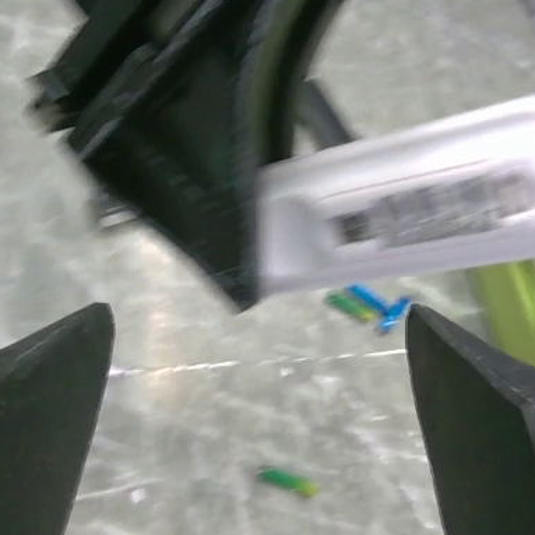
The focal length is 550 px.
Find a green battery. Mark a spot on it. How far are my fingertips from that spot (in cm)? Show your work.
Where the fingertips would meet: pixel (255, 319), depth ≈ 14.9 cm
Green battery: pixel (273, 477), depth ≈ 39.9 cm
Ahead = object depth − fingertip depth = 39.9 − 14.9 = 25.0 cm
Right of the fingertips ≈ 0.4 cm
Down from the fingertips ≈ 14.6 cm
Distance = √(ahead² + right² + down²) = √(25.0² + 0.4² + 14.6²) = 29.0 cm
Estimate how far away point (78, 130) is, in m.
0.175
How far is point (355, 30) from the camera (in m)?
0.637
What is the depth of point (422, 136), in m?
0.171
